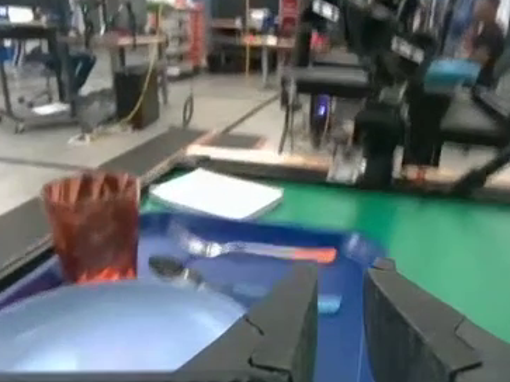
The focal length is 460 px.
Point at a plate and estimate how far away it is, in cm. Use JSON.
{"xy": [56, 350], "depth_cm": 38.3}
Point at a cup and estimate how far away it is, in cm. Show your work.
Location: (97, 228)
Opposite edges: (51, 229), (137, 223)
Size in the image = sqrt((137 - 51)^2 + (229 - 223)^2) = 86 px
Actual size ≈ 8.0 cm
Distance from the camera = focal length * actual size / size in the image = 460 * 8.0 / 86 = 42.8 cm
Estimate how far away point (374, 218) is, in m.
0.74
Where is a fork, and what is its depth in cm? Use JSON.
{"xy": [266, 247], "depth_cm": 61.4}
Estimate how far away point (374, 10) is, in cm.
58.0
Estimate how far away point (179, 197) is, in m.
0.76
